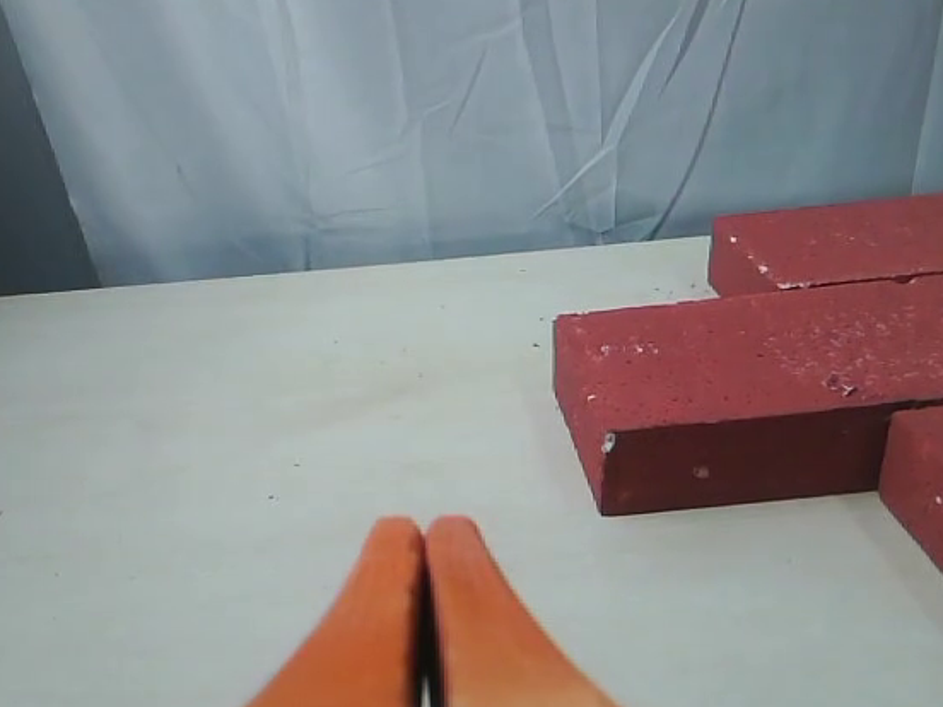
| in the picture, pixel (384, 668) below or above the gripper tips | Below |
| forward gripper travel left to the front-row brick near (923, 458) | 22.2 cm |
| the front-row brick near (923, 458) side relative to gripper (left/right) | Right |
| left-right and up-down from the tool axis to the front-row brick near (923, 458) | Right 21.4 cm, down 9.3 cm |
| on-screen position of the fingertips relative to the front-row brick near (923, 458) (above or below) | Below |
